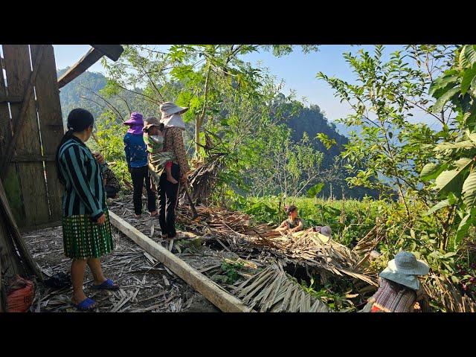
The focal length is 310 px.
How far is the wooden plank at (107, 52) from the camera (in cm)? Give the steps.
Edges: (92, 45), (118, 59)
Real span ≈ 21.8 cm
Span in the image = √((118 - 92)² + (59 - 45)²) = 30 px
Depth = focal length · real span / span in the image = 310 · 21.8 / 30 = 225.3 cm
